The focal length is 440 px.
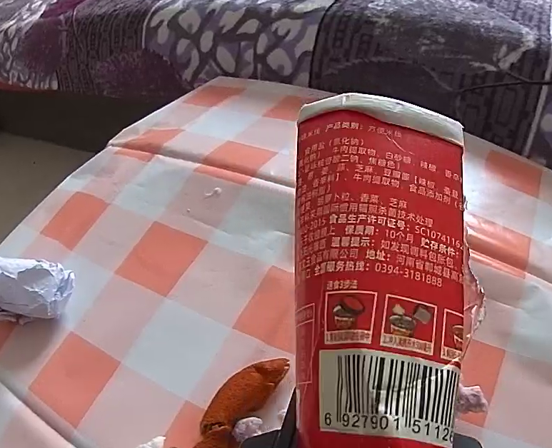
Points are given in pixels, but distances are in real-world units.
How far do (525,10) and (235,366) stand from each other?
21.60 inches

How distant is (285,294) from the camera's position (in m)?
0.294

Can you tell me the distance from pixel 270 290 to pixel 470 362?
140 millimetres

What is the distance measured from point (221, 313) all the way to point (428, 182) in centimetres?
22.0

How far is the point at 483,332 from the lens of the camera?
0.827ft

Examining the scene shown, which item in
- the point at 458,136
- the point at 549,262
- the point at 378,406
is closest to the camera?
the point at 378,406

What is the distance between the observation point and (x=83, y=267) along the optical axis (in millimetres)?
336

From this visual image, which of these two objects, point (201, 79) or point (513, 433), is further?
point (201, 79)

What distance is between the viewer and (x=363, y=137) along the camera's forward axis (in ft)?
0.326

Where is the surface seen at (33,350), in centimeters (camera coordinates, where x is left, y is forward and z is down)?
(18.8, 28.7, 8.5)

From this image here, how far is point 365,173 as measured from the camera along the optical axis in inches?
3.71

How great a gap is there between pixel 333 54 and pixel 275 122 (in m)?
0.122

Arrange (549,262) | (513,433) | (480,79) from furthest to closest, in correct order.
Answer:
1. (480,79)
2. (549,262)
3. (513,433)

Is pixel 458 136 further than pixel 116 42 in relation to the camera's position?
No

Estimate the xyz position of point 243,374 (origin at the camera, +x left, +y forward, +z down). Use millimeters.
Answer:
(20, 239, 84)

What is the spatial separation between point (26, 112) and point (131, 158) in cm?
79.6

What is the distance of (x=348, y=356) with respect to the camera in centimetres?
7.8

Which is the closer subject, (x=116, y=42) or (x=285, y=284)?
(x=285, y=284)

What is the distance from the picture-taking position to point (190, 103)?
0.497 m

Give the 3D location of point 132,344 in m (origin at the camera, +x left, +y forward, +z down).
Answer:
(0.100, 0.282, 0.077)

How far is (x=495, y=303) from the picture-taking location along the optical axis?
262 millimetres

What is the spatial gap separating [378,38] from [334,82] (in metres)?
0.075

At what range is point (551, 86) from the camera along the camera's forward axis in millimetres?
377
